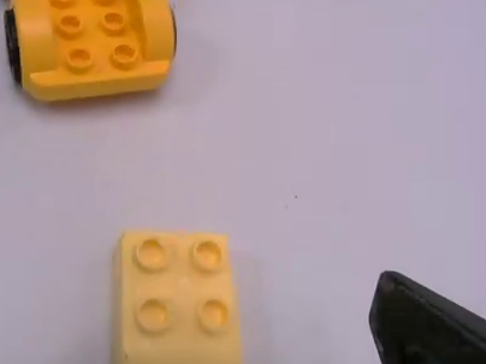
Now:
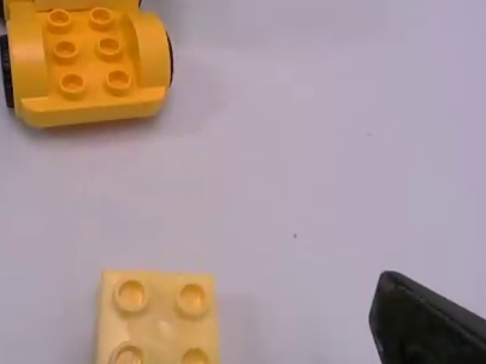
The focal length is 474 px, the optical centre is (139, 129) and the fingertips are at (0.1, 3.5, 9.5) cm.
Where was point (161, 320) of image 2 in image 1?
[180, 275]
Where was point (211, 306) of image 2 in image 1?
[226, 262]
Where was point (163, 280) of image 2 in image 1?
[179, 239]
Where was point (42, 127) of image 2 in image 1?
[51, 101]
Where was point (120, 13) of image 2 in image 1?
out of view
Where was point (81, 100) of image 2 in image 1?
[88, 74]
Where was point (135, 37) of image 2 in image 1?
[139, 12]
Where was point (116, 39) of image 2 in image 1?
[120, 13]
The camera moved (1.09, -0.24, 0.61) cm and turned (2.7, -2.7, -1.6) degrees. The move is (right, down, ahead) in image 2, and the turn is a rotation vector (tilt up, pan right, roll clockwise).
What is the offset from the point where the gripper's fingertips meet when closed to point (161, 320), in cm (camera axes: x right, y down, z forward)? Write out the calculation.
Same point in image 1: (180, 275)
Lens distortion: small
With the camera's turn undone = (180, 275) rotated by (-2.7, 2.7, 1.6) degrees = (199, 302)
Disparity in x = 199 − 161 = 38 px
Pixels from centre = 199 − 139 = 60 px
Depth = (focal length × move right − pixels from centre × move ahead) / disparity = (474 × 1.09 − 60 × 0.61) / 38 = (516.66 − 36.6) / 38 = 480.06 / 38 = 12.6 cm
Right of the camera = (x − centre x) × depth / focal length = (161 − 139) × 12.6 / 474 = 0.6 cm
Down from the camera = (y − centre y) × depth / focal length = (320 − 129) × 12.6 / 474 = 5.1 cm
Offset = (right, down, depth) − fingertips = (0.6, 5.1, 12.6) − (0.1, 3.5, 9.5) = (0.5, 1.6, 3.1) cm
Would the fingertips close on that exact spot? no
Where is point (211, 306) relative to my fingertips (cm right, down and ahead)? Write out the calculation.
Same point in image 1: (226, 262)
Lens distortion: small
With the camera's turn undone = (226, 262) rotated by (-2.7, 2.7, 1.6) degrees = (247, 291)
Disparity in x = 247 − 211 = 36 px
Pixels from centre = 247 − 139 = 108 px
Depth = (focal length × move right − pixels from centre × move ahead) / disparity = (474 × 1.09 − 108 × 0.61) / 36 = (516.66 − 65.88) / 36 = 450.78 / 36 = 12.5 cm
Right of the camera = (x − centre x) × depth / focal length = (211 − 139) × 12.5 / 474 = 1.9 cm
Down from the camera = (y − centre y) × depth / focal length = (306 − 129) × 12.5 / 474 = 4.7 cm
Offset = (right, down, depth) − fingertips = (1.9, 4.7, 12.5) − (0.1, 3.5, 9.5) = (1.8, 1.2, 3.0) cm
Would the fingertips close on that exact spot? no
